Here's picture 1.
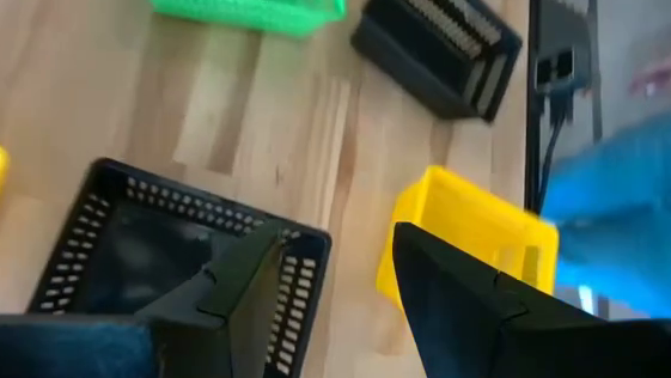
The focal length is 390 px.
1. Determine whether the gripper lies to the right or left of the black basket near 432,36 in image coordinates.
left
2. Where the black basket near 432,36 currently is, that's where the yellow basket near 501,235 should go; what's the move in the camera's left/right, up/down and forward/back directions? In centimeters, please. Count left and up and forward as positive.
(+4.6, +20.1, +5.6)
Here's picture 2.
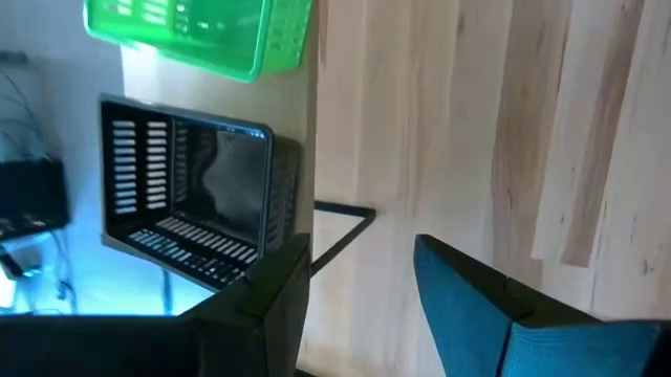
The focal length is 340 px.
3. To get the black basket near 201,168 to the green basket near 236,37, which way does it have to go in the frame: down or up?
up
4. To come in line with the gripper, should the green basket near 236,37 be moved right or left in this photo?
right
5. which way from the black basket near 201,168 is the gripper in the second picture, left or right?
right
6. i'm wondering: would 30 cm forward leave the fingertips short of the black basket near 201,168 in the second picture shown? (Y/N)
N
